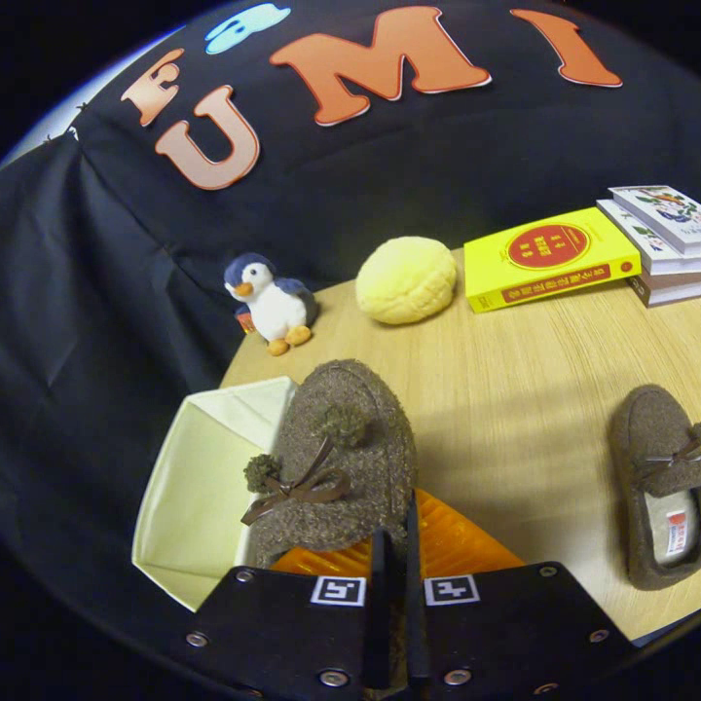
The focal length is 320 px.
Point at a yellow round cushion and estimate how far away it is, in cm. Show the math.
Location: (408, 274)
Edge pixels: (355, 280), (455, 280)
Size in the image = 455 - 355 = 100 px
Actual size: about 15.0 cm
Depth = focal length * actual size / size in the image = 320 * 15.0 / 100 = 48.0 cm
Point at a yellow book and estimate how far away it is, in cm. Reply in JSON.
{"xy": [568, 251], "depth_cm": 38.9}
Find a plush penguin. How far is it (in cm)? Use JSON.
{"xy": [282, 305], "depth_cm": 56.4}
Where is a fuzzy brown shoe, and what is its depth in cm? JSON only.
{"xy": [663, 446], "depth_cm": 18.1}
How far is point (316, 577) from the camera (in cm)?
6.4
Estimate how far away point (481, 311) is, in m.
0.456
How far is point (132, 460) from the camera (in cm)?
62.1
